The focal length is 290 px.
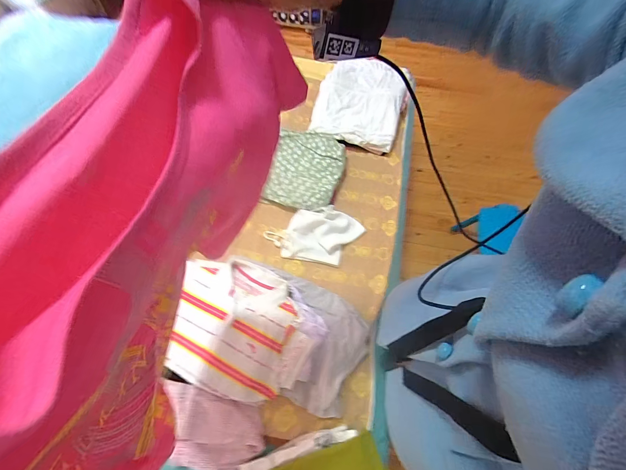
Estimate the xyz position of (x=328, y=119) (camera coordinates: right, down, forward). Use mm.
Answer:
(54, -409, 1033)

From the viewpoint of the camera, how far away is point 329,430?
66.7 centimetres

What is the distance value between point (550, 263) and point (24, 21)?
5.729ft

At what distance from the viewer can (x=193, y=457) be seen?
24.51 inches

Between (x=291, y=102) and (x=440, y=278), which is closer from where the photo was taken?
(x=291, y=102)

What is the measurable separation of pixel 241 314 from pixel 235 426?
0.244 m

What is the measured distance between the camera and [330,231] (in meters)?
0.859

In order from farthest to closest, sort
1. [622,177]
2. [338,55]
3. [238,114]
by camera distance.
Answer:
[338,55]
[238,114]
[622,177]

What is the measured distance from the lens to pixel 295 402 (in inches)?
27.08

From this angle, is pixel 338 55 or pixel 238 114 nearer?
pixel 238 114

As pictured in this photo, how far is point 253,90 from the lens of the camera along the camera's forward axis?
250 millimetres

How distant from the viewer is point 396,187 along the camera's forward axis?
97.1 cm

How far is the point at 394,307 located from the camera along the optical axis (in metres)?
0.632

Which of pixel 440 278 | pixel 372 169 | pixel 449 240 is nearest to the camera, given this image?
pixel 440 278

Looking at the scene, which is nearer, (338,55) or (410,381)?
(338,55)

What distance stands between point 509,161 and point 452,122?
391mm

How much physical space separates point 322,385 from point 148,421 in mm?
517

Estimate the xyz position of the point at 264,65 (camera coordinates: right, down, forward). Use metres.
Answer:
(-0.042, -0.148, 0.255)

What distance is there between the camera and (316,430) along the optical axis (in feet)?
2.211

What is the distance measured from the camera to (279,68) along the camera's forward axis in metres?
0.269

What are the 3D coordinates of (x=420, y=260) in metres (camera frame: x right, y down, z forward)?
(0.509, 0.119, 1.382)

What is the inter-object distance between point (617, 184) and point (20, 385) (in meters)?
0.240

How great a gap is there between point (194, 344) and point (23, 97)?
1.238 meters
